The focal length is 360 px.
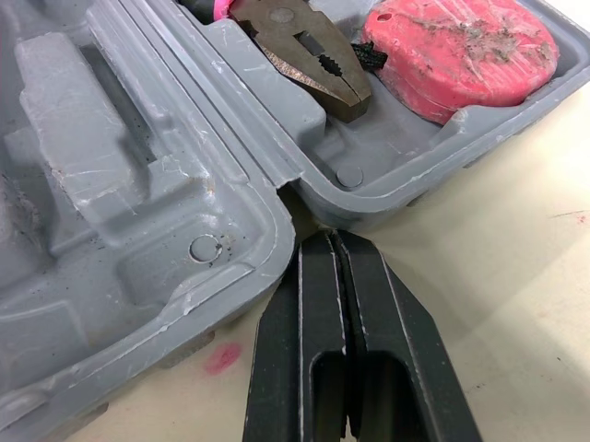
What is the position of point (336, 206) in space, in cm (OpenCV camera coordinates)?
(0.9, -0.4, 8.4)

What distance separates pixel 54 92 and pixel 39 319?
0.062 m

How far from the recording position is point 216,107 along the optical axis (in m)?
0.099

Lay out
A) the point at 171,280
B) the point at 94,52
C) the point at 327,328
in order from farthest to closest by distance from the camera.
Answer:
the point at 94,52
the point at 171,280
the point at 327,328

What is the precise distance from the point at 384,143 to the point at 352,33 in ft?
0.154

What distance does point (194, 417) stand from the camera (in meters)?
0.080

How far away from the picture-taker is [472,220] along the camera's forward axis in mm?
105

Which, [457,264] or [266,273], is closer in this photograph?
[266,273]

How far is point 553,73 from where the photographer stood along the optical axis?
0.367 ft

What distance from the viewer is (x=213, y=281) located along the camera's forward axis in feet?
0.239

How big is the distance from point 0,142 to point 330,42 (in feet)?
0.330

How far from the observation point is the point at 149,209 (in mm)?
91

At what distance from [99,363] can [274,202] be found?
0.047m

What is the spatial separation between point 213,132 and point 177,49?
0.038m

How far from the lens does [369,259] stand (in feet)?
0.274

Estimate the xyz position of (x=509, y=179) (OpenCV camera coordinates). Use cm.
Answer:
(6.6, -1.4, 11.2)

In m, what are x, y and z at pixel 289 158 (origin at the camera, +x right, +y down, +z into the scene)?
(-0.002, -0.016, 0.091)

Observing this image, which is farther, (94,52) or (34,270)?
(94,52)

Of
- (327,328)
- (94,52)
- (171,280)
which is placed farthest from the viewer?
(94,52)

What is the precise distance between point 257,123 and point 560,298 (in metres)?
0.095

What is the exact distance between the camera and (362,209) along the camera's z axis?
84 millimetres

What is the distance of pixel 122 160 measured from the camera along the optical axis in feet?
0.295
